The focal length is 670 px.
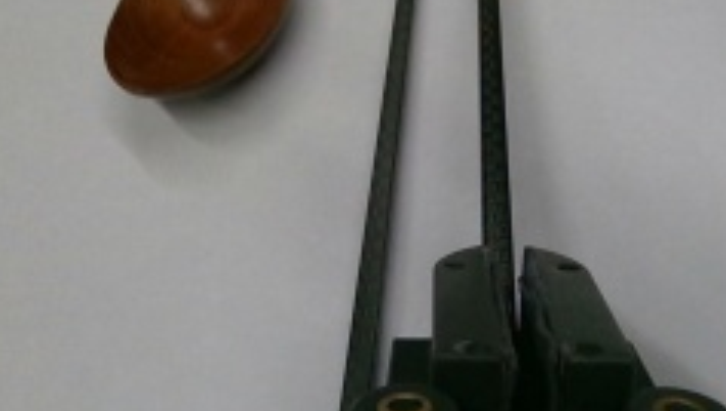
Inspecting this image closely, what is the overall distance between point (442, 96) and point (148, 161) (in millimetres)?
69

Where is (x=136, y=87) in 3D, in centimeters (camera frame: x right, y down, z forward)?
(-4.9, -2.6, 15.4)

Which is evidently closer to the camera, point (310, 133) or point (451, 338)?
point (451, 338)

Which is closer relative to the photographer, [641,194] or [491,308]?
[491,308]

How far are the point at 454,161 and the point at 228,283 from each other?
0.055 metres

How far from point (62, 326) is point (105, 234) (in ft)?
0.071

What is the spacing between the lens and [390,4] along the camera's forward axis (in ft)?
0.570

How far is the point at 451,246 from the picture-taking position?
13.3 centimetres

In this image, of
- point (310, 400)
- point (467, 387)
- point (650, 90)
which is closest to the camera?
point (467, 387)

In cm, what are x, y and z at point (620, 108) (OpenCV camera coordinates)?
(5.8, -2.2, 14.7)

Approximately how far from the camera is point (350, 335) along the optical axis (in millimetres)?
129

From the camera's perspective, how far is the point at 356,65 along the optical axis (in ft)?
0.542

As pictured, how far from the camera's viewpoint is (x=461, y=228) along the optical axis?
0.137 m

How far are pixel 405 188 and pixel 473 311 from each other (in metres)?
0.065

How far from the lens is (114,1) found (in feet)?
0.620

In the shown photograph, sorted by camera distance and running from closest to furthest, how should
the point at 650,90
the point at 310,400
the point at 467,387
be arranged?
1. the point at 467,387
2. the point at 310,400
3. the point at 650,90

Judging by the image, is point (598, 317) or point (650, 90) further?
point (650, 90)

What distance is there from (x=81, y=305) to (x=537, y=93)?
109mm

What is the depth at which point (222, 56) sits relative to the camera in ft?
0.520

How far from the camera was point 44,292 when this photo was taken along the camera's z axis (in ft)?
0.480

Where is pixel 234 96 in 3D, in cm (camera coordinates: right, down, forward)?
(-3.0, -2.6, 16.6)

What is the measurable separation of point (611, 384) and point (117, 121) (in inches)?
5.37

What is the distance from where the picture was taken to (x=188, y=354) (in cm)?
13.3
